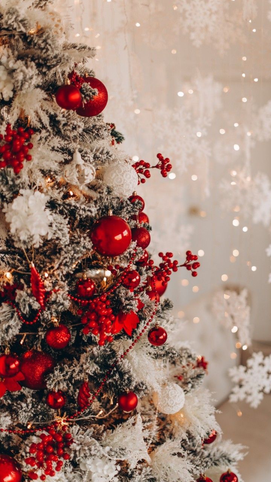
physical length of the matte red ornament located at (37, 286)	0.09 m.
physical length of the cluster of red berries on stem located at (49, 452)	0.13 m.
estimated width of the red berry cluster located at (99, 319)	0.06 m.
the cluster of red berries on stem located at (49, 452) width (real)	0.08 m.
the white lace ornament located at (78, 171) real width	0.06 m.
